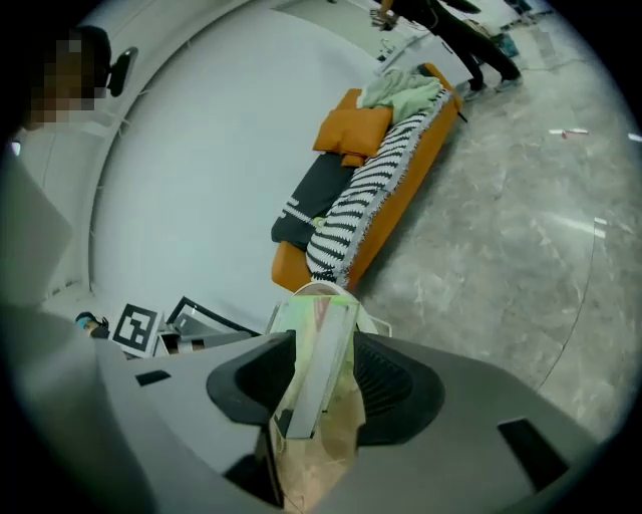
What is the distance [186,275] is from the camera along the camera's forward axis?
1.13 m

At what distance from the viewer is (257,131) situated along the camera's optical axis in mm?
924

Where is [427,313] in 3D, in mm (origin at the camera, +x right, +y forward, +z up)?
(408, 507, -217)

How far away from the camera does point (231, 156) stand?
3.097 ft

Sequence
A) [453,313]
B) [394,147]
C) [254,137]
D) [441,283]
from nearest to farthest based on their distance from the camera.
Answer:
[453,313] → [441,283] → [394,147] → [254,137]

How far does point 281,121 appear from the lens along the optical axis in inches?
36.85

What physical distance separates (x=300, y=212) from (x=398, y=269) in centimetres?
79.2

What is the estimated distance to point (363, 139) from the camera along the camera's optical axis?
2.476 feet

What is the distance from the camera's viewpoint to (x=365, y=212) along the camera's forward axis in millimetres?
609

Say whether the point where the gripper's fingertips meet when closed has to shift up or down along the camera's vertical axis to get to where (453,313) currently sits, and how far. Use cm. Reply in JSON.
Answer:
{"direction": "down", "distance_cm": 14.2}

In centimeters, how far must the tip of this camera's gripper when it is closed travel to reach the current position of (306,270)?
66.8

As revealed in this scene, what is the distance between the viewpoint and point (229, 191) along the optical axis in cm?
102.5

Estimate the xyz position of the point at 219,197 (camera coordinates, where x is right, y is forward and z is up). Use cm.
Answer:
(-83.9, 101.9, 49.2)

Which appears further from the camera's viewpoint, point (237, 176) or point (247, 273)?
point (247, 273)

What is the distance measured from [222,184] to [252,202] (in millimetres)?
295

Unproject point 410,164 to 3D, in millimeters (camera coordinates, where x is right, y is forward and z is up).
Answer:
(403, 578, 439)

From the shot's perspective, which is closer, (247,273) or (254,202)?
(254,202)

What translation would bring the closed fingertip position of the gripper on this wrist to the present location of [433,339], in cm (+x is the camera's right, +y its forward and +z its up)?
(40.2, 32.8, -23.9)

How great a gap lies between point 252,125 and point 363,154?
90.8 centimetres

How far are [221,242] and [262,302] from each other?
2.193 feet

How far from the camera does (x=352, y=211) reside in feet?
2.15

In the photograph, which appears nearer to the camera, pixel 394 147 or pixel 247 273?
pixel 394 147

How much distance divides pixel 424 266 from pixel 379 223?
0.954 feet

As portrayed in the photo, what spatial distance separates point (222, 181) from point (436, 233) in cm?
148.6

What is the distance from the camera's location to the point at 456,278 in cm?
46.5

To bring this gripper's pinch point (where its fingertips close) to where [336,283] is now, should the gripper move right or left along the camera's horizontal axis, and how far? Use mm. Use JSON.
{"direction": "right", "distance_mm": 60}

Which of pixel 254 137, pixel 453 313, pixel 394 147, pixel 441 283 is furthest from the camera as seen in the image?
pixel 254 137
